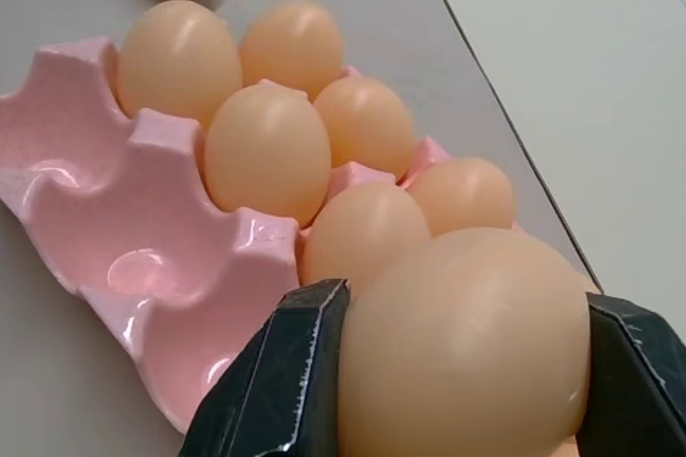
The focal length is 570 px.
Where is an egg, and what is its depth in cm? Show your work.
Location: (466, 339)
Opposite edges: (340, 367), (587, 367)
Apparent size = 587 - 340 = 247 px
Physical size ≈ 3.6 cm
Distance = focal length * physical size / apparent size = 570 * 3.6 / 247 = 8.3 cm
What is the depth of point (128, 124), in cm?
17.3
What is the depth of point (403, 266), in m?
0.087
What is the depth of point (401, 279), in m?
0.085
